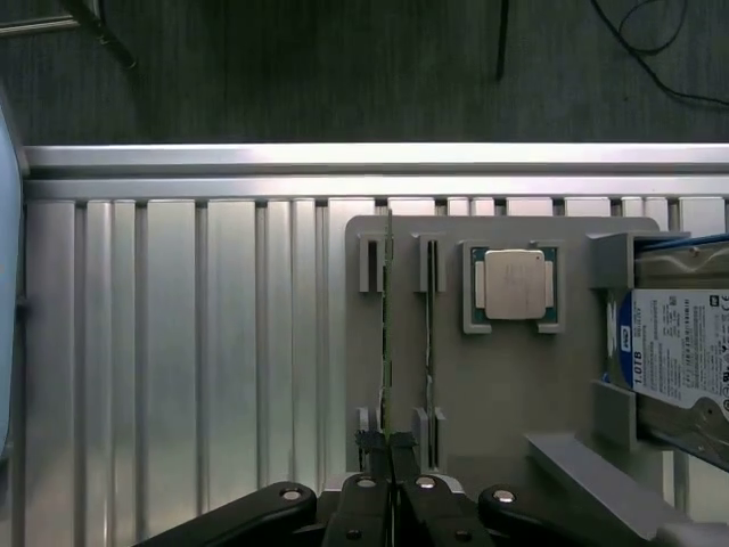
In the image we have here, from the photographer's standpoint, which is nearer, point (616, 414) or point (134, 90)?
point (616, 414)

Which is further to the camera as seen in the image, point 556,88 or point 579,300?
point 556,88

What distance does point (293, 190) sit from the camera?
0.975 ft

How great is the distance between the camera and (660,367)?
9.27 inches

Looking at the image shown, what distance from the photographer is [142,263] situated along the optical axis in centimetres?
29.5

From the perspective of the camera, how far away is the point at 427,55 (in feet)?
3.79

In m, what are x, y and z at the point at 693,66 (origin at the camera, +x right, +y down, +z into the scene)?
(0.883, -0.568, 1.188)

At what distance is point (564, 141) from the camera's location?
1.16 metres

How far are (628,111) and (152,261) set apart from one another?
129.0 cm

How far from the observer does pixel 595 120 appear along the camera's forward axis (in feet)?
3.83

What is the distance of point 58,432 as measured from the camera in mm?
289

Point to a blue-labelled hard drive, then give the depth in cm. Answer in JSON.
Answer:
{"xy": [682, 354], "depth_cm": 22.0}

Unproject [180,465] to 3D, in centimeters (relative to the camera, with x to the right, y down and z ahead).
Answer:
(-11.9, 12.2, 29.0)

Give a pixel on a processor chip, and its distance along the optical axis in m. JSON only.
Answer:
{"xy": [513, 286], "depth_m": 0.277}

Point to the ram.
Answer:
(385, 343)

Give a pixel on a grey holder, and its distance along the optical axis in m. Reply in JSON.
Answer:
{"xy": [501, 388], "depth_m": 0.288}

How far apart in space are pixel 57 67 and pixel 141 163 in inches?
44.58

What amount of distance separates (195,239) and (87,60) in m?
1.14

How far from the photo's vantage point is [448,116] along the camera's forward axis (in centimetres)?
114.8

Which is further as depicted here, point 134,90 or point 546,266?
point 134,90

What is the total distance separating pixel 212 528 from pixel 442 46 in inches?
50.23
